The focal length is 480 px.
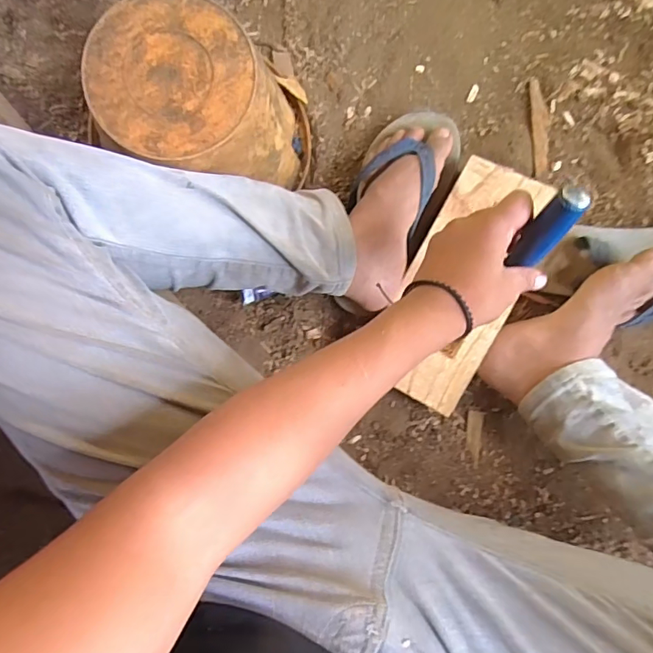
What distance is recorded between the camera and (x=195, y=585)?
231mm

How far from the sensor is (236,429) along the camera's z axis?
250 mm

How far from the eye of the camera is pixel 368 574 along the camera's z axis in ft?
1.005

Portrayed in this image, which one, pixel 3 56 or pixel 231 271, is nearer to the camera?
pixel 231 271

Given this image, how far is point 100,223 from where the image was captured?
357 mm

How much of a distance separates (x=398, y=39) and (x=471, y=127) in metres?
0.140

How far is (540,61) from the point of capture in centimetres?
57.3

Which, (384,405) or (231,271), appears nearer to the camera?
(231,271)

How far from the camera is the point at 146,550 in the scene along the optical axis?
209mm

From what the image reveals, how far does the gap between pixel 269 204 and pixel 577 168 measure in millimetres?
367

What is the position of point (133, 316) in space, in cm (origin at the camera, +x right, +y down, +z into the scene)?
(-13.2, -0.7, 32.5)

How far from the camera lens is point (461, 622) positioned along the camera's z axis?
321 mm

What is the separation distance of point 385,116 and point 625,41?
0.287m

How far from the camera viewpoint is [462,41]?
1.913ft

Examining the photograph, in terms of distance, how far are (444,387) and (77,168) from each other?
1.328 ft

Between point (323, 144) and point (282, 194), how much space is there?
0.515ft

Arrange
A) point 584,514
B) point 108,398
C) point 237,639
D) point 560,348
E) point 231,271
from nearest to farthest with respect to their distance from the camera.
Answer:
1. point 237,639
2. point 108,398
3. point 231,271
4. point 560,348
5. point 584,514

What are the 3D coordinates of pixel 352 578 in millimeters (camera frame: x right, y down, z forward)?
(16, 156, 301)

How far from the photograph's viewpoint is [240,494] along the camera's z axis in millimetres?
248

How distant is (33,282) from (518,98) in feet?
1.818

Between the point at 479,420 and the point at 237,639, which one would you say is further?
the point at 479,420

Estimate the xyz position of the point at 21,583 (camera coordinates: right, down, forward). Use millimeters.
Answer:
(-120, 101, 187)

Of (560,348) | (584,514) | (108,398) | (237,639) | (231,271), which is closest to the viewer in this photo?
(237,639)
